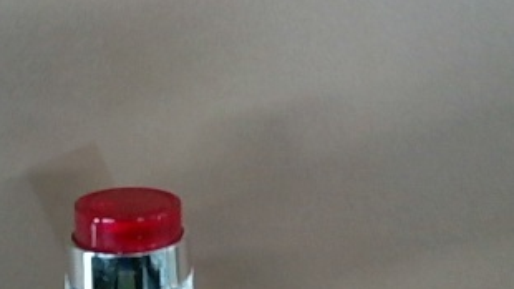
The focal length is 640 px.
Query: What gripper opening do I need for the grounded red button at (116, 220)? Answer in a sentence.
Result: In reality, the grounded red button at (116, 220) is 0.022 m wide.
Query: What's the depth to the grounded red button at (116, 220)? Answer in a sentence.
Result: Measured from the camera, the grounded red button at (116, 220) is 0.132 m away.
